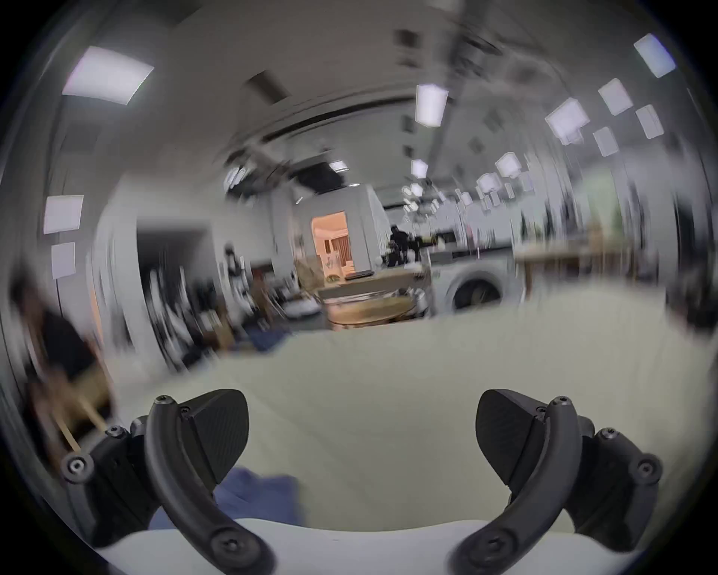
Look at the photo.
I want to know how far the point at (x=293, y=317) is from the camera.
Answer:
12.6 ft.
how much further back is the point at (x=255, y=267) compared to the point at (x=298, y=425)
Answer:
14.9 ft.
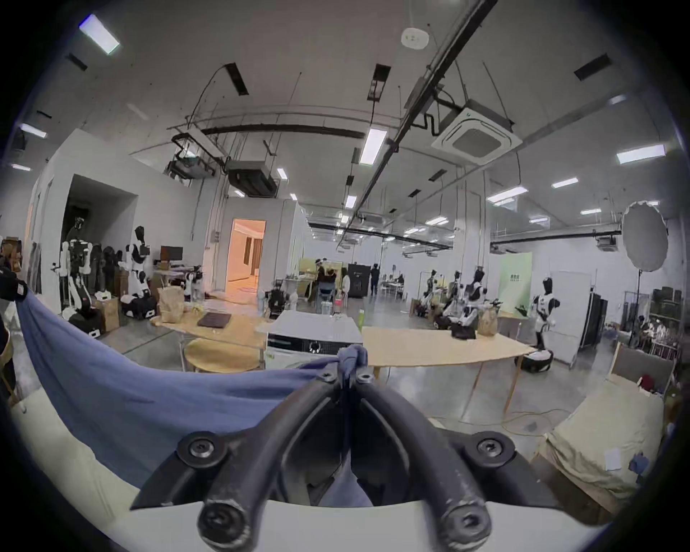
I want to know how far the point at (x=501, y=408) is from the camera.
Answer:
4.8 ft.
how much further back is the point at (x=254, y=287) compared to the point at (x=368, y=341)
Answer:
15.9 ft.
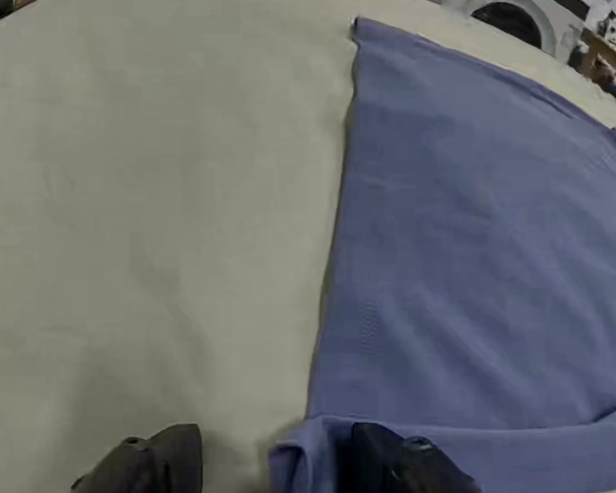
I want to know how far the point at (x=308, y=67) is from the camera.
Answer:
0.8 ft.
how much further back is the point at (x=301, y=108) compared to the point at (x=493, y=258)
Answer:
0.1 ft.
